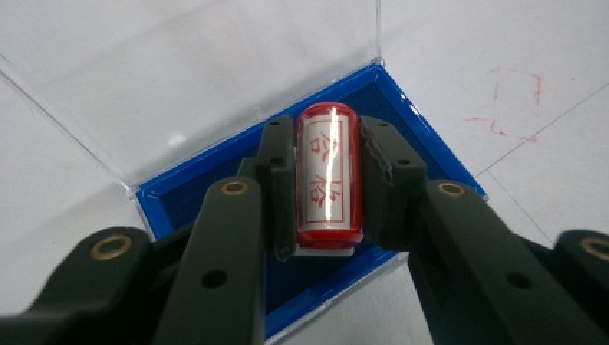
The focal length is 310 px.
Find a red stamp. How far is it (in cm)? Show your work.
Position in the image: (328, 176)
Edge pixels: (326, 102), (329, 250)
Apparent size = sqrt((329 - 326)^2 + (250 - 102)^2) = 148 px
Real size ≈ 5.0 cm
Distance from the camera = focal length * real size / apparent size = 310 * 5.0 / 148 = 10.5 cm
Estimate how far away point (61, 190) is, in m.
0.156
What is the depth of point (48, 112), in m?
0.170
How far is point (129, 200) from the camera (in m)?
0.154
